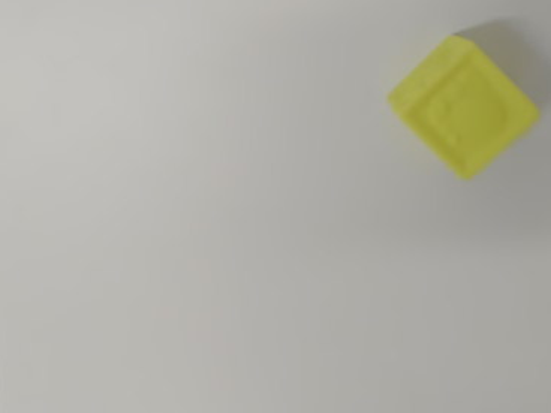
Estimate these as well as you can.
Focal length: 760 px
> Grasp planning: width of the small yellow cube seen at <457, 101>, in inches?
2.6
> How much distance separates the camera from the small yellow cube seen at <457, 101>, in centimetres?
40.1
